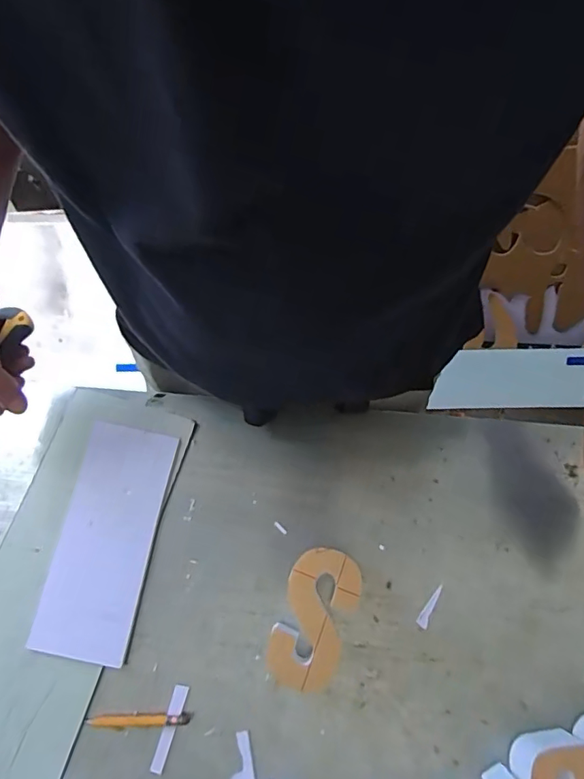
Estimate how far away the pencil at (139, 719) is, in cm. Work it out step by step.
Opposite edges: (86, 722), (191, 719)
Actual span across the view ≈ 9.1 cm
Span in pixels = √((191 - 86)² + (722 - 719)²) = 105 px
Focal length ≈ 500 px
Distance from the camera = focal length · actual span / span in pixels = 500 · 9.1 / 105 = 43.3 cm
